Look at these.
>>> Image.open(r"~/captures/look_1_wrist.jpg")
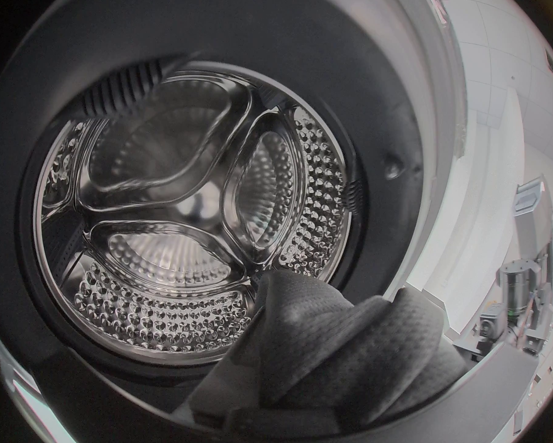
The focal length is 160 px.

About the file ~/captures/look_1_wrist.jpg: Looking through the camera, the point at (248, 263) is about 15.4 in away.
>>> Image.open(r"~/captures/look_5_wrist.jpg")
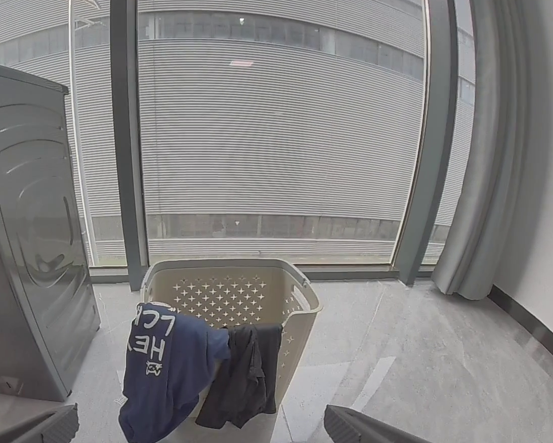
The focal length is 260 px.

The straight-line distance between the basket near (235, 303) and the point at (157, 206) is 26.7 in.
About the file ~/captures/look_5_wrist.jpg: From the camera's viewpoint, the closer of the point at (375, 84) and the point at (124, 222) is the point at (124, 222).
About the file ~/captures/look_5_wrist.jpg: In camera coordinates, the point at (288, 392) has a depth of 27.2 in.
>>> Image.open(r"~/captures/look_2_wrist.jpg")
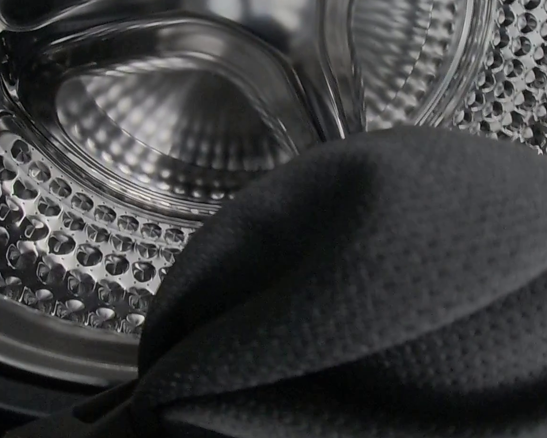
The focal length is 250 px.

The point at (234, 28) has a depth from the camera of 6.9 in.
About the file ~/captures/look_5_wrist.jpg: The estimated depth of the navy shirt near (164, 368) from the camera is 14.9 in.
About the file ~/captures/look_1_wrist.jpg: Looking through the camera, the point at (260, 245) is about 15.9 in away.
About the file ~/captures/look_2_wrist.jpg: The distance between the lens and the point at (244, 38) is 7.1 in.
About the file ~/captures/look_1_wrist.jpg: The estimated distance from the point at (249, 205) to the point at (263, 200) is 1.4 in.
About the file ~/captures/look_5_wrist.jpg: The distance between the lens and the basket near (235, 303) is 28.8 in.
